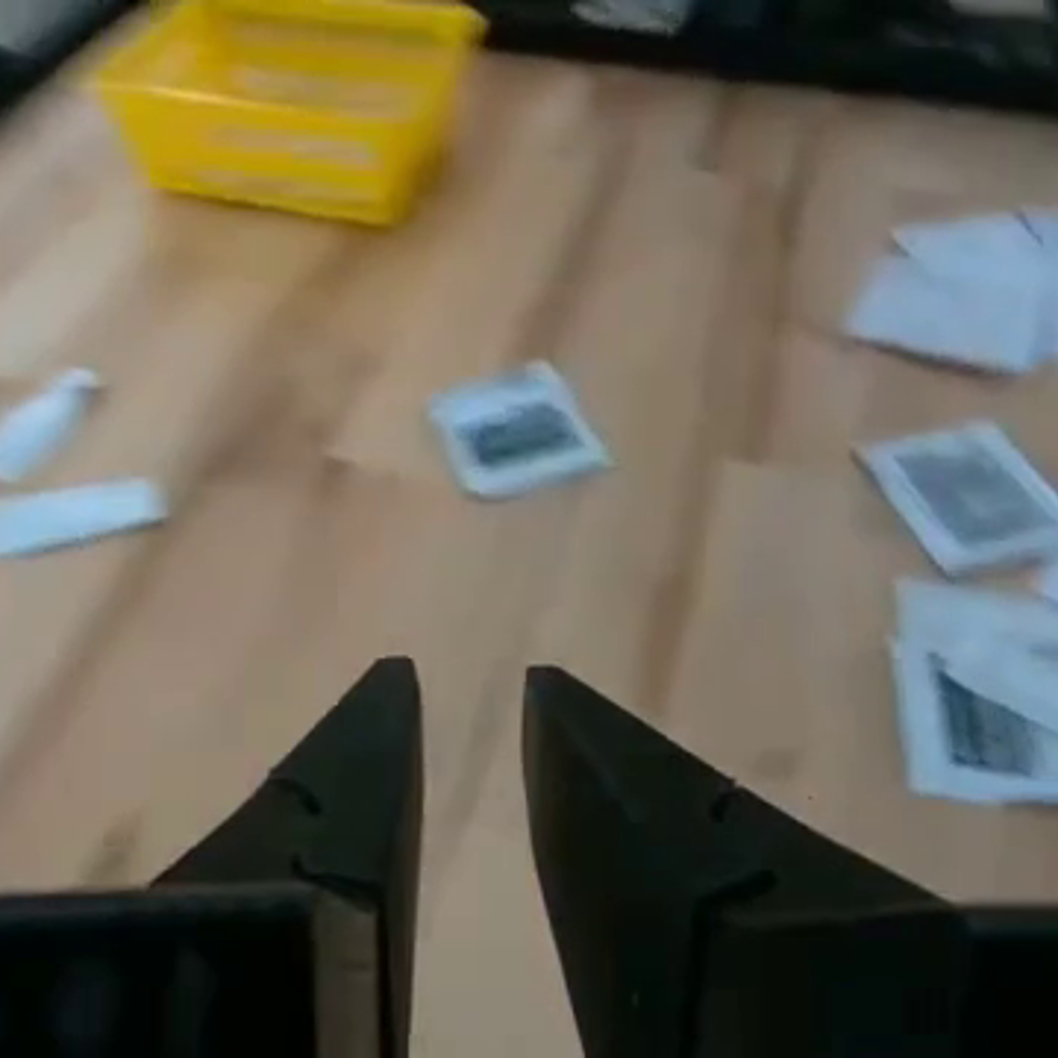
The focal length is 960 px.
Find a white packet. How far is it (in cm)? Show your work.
Pixel: (518, 439)
Opposite edges: (448, 454), (579, 412)
Apparent span = √((579 − 448)² + (454 − 412)²) = 138 px
Real span ≈ 5.1 cm
Distance from the camera = focal length × real span ÷ apparent span = 960 × 5.1 ÷ 138 = 35.5 cm
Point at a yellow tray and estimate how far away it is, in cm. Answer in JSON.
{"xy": [304, 127], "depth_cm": 39.4}
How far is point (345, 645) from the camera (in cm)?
28.9
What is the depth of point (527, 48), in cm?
52.7
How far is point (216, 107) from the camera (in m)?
0.401
